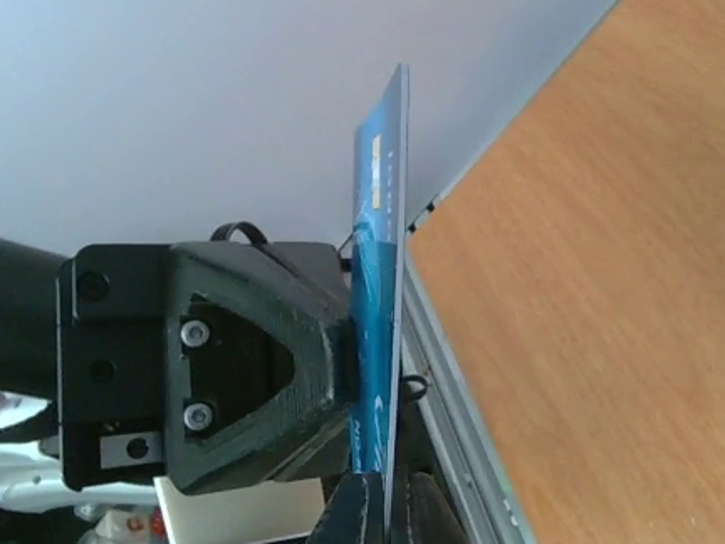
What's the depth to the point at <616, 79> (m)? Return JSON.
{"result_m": 0.510}
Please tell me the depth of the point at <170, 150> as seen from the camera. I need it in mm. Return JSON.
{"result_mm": 616}
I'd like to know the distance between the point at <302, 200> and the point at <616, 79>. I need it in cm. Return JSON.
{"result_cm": 32.6}
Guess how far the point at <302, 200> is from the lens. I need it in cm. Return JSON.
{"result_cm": 68.9}
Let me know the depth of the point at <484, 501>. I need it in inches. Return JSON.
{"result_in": 18.3}
